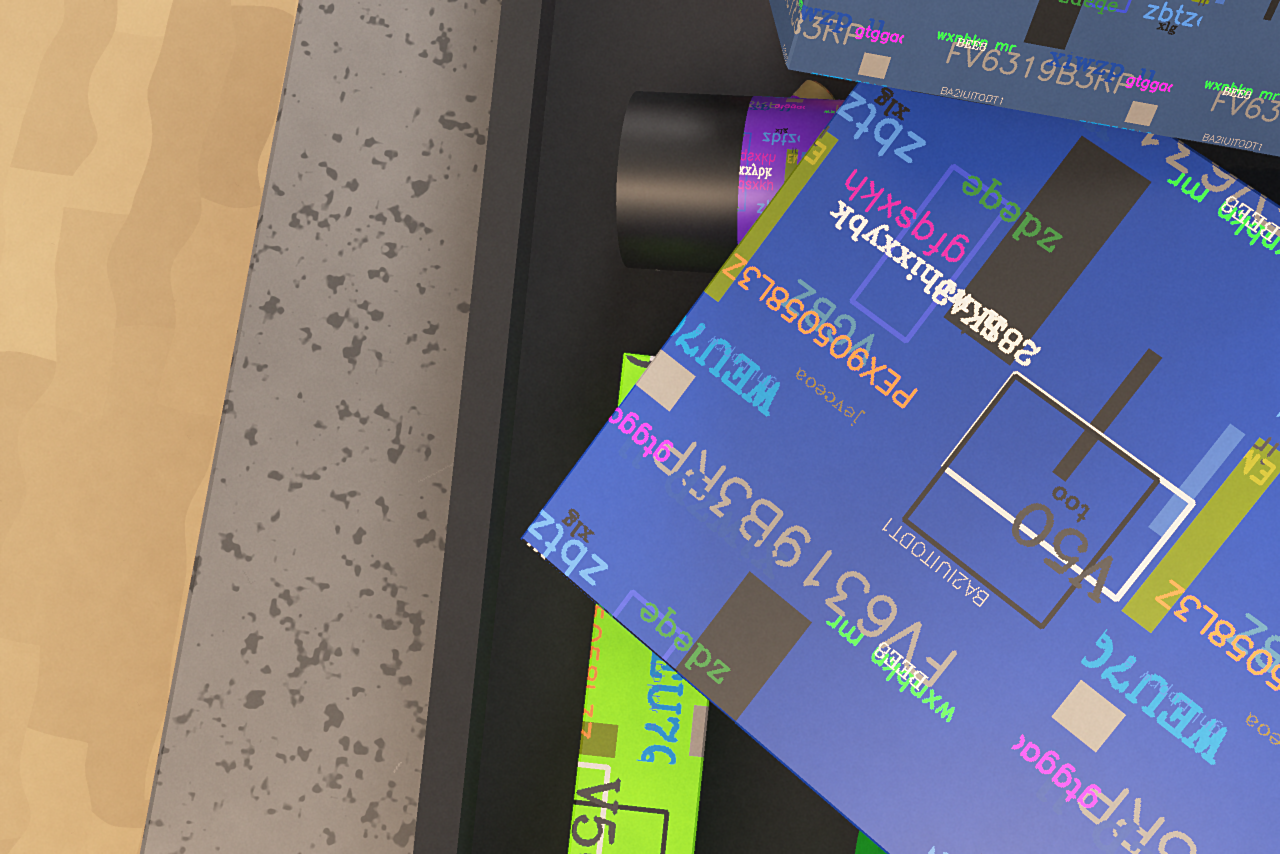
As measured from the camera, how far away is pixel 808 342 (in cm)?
51.8

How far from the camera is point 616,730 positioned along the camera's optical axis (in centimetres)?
57.4

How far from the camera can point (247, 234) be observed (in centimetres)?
155.8

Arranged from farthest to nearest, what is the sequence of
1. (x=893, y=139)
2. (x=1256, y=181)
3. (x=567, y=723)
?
(x=567, y=723)
(x=1256, y=181)
(x=893, y=139)

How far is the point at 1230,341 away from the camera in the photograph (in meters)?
0.480

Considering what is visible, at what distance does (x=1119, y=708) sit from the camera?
480mm

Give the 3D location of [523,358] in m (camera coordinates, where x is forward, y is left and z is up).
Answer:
(0.640, 0.042, 0.025)

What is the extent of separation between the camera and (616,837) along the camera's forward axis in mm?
568

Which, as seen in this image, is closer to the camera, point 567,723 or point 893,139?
point 893,139

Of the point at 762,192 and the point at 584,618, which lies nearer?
the point at 762,192

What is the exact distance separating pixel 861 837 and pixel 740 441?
16.1 centimetres

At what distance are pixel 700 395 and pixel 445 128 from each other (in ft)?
0.616

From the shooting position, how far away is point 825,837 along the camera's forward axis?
614mm

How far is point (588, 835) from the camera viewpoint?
568 mm

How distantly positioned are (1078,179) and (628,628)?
182mm

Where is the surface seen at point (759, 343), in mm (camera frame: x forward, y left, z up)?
(522, -35, 24)

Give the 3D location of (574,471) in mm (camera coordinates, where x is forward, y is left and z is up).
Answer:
(537, 20, -13)

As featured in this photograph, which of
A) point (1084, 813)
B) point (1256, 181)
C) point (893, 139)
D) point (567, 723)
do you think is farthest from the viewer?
point (567, 723)

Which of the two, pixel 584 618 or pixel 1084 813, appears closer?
pixel 1084 813

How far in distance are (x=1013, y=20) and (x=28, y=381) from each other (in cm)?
125.4

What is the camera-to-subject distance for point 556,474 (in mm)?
634

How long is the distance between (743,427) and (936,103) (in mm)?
108

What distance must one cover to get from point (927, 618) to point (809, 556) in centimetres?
3.8
